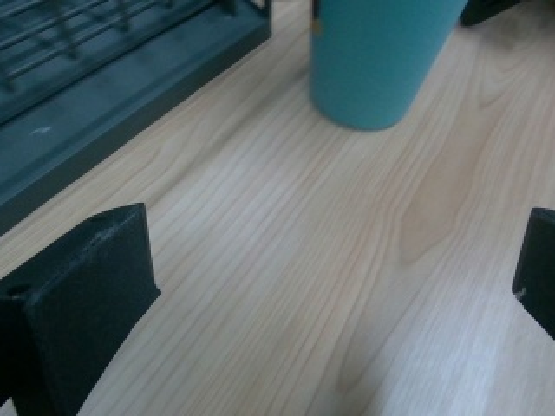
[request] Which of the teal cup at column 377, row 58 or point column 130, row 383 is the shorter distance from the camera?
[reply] Point column 130, row 383 is nearer.
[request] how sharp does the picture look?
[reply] a bit soft and blurry
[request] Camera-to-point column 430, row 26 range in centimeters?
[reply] Somewhere near 15.3 centimetres.
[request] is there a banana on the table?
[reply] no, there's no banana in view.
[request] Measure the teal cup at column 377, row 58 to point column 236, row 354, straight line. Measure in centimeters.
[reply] approx 13.8 centimetres
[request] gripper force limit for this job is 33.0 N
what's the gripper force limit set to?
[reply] 33.0 N
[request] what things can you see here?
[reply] a teal cup, a dark rack or basket, a wooden surface and black gripper fingers
